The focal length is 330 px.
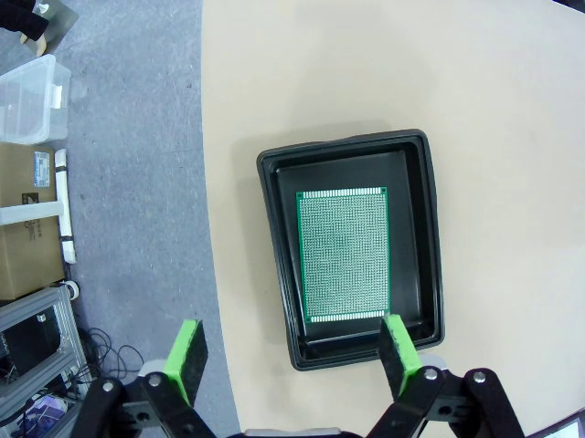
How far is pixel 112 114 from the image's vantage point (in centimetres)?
113.8

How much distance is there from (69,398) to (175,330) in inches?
28.35

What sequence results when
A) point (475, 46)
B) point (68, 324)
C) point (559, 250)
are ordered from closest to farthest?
point (475, 46) < point (559, 250) < point (68, 324)

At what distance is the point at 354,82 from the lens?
27.1 centimetres

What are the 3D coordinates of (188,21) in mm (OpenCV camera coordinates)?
(-409, -794, 1078)

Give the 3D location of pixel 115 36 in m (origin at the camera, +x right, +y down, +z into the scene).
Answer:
(-0.752, -0.796, 1.093)

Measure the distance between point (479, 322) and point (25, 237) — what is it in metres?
1.416

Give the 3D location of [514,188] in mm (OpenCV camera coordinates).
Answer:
(222, -35, 277)

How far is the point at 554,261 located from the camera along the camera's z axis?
0.934ft

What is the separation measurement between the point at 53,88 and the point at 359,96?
134.5 cm

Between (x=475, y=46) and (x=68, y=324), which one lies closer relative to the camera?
(x=475, y=46)

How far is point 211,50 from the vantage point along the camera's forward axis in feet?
0.884

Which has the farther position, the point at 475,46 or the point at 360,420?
the point at 360,420

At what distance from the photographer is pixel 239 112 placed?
0.276 metres

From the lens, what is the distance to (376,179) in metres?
0.278

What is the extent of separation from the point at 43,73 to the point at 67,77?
0.472 feet

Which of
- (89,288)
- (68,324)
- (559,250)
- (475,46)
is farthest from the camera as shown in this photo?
(89,288)

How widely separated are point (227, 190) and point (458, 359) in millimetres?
292

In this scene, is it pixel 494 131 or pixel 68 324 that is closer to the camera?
pixel 494 131

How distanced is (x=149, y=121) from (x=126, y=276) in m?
0.624

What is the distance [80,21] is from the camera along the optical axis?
3.551 ft

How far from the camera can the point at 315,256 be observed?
0.942 feet

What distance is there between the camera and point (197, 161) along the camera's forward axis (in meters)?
1.151
